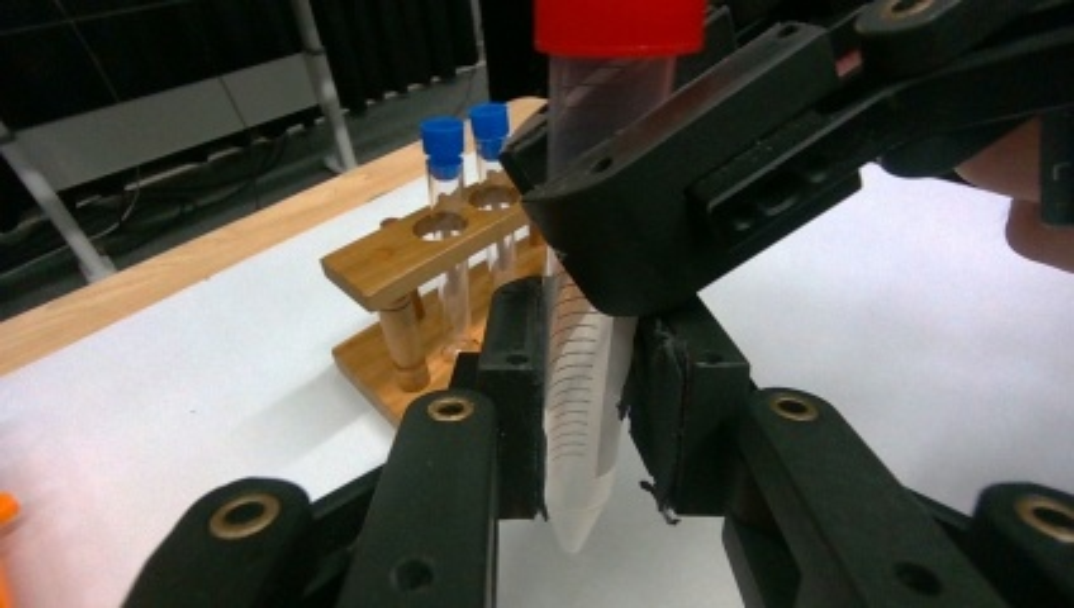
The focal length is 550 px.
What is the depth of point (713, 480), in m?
0.079
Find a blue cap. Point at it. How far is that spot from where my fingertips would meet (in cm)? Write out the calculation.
Where the fingertips would meet: pixel (583, 341), depth ≈ 11.4 cm
Blue cap: pixel (442, 130), depth ≈ 20.0 cm
Forward = object depth - fingertip depth = 20.0 - 11.4 = 8.6 cm
Right of the fingertips ≈ -4.4 cm
Down from the fingertips ≈ -7.1 cm
Distance = √(forward² + right² + down²) = √(8.6² + (-4.4)² + (-7.1)²) = 12.0 cm
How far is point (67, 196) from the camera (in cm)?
170.7
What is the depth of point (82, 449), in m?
0.254
